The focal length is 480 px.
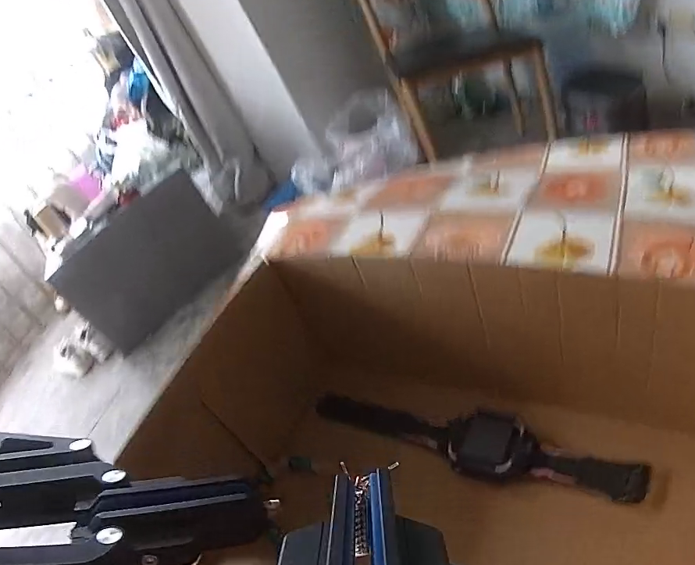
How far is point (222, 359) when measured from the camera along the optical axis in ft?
0.960

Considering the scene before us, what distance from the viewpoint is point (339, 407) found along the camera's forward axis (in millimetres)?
340

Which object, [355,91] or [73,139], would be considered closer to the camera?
[355,91]

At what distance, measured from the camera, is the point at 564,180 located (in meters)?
0.457

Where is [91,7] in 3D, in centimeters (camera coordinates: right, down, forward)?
(-140.2, -162.1, 210.5)

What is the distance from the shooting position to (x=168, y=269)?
4.773 feet

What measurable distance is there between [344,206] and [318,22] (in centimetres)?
135.7

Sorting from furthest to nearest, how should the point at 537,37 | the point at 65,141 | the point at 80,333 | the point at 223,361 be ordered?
the point at 65,141 → the point at 80,333 → the point at 537,37 → the point at 223,361

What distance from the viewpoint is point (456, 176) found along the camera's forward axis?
54.9 cm

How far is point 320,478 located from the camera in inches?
11.85

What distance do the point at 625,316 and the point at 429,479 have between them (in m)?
0.152

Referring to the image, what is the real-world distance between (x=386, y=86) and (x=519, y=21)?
0.577m

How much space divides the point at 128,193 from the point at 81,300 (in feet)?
1.163

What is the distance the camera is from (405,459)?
28.9 centimetres

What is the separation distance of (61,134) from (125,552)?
2.670 m

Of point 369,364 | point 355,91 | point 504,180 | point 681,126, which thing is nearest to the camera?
point 369,364

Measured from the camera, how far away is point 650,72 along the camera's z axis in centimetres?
133.4

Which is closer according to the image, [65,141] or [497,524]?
[497,524]

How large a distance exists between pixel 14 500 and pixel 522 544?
24.1 cm

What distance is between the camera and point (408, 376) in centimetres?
33.6

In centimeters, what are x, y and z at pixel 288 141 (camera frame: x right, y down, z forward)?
(-21.3, -52.0, 170.4)

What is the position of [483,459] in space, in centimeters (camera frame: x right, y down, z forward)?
(7.8, 9.9, 25.2)

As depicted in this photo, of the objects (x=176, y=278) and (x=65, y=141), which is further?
(x=65, y=141)
